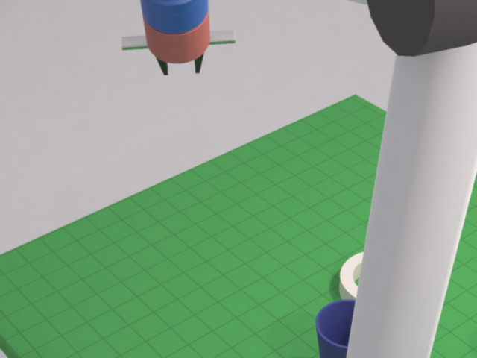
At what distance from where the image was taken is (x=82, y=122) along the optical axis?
10.669 ft

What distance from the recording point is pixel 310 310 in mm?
1226

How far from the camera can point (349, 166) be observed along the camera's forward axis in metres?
1.480

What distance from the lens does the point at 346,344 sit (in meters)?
1.134

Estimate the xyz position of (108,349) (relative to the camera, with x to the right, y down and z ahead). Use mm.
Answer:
(-154, 202, 1176)

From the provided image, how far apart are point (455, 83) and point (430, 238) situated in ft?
0.379

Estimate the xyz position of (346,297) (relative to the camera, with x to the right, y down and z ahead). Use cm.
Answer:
(13.3, 14.6, 122.7)

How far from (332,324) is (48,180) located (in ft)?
6.551

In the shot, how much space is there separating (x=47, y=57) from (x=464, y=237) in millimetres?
2551

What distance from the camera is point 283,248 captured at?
132.5 cm

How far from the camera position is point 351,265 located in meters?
1.259

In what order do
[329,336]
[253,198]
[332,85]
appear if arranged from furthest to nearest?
[332,85]
[253,198]
[329,336]

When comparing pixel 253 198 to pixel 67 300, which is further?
pixel 253 198

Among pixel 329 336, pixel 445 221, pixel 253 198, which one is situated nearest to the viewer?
pixel 445 221

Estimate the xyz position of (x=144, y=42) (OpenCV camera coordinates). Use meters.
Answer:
(-0.098, -0.143, 1.040)

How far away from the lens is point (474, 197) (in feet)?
4.638

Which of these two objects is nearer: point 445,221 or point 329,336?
point 445,221

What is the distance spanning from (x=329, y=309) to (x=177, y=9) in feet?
1.243

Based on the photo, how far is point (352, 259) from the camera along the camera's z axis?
1.268 m

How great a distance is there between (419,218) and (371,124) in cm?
99.7

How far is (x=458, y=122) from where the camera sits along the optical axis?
1.775 feet

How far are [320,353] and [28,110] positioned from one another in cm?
240.2
